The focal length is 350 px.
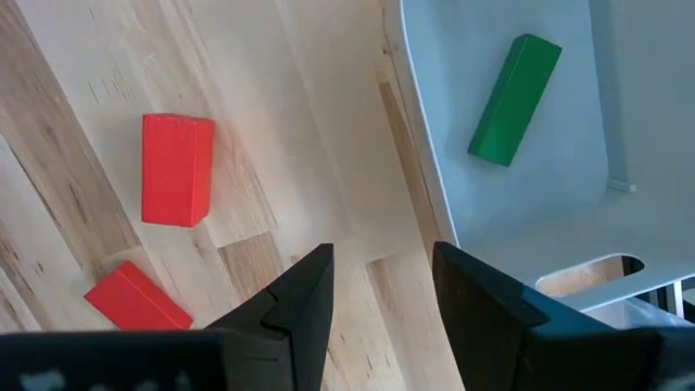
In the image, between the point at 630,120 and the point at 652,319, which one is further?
the point at 652,319

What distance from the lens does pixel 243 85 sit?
213 millimetres

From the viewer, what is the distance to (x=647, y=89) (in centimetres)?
20.0

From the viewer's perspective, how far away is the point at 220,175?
0.22 m

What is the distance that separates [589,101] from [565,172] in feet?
0.16

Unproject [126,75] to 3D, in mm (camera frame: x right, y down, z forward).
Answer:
(-135, -71, 206)

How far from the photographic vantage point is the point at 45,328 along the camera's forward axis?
0.797 ft

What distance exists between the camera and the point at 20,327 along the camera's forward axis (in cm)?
23.8

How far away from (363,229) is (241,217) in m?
0.08

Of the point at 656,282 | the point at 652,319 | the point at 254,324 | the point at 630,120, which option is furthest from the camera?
the point at 652,319

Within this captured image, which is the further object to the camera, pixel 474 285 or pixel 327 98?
pixel 327 98

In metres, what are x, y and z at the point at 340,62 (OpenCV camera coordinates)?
(-0.009, -0.082, 0.215)

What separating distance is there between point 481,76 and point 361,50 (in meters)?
0.08

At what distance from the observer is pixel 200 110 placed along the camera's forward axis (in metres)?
0.21

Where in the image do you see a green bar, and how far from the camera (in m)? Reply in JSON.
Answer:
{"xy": [514, 100], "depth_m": 0.212}

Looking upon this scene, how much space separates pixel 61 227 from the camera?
0.733 feet

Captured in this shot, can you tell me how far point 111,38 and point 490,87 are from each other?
22.9 centimetres

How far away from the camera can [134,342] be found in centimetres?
3.5
